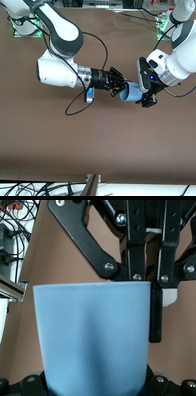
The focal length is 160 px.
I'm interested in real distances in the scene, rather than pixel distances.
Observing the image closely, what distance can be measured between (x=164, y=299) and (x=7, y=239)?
0.69 metres

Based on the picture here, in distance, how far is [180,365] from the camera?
42.7cm

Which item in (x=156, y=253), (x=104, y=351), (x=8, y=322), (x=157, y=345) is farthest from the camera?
(x=8, y=322)

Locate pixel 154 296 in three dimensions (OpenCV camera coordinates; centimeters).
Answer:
(4.2, -0.1, 11.5)

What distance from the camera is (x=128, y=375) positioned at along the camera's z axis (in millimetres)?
99

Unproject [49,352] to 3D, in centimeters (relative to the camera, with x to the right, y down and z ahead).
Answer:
(-2.8, 3.2, 9.8)

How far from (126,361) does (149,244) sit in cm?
8.9

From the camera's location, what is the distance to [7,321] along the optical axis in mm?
556

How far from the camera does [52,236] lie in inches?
25.23

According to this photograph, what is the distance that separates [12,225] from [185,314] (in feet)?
2.40

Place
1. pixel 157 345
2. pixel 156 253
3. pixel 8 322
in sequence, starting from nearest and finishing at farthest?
pixel 156 253, pixel 157 345, pixel 8 322

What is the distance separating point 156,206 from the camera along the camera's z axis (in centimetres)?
10.5

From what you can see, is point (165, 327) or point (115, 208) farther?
point (165, 327)

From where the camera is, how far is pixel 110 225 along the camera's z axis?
0.378 ft

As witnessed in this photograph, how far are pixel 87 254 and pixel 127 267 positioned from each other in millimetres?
27

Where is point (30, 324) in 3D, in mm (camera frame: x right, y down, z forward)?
(-216, 87, 539)

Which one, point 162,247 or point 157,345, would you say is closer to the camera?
point 162,247

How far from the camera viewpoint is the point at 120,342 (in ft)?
0.31

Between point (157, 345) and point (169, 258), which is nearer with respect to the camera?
point (169, 258)

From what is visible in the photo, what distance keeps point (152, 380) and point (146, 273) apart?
0.08 meters

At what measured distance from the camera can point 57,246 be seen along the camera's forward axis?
24.48 inches

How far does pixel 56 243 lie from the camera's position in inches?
24.65

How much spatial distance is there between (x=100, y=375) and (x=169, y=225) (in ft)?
0.35
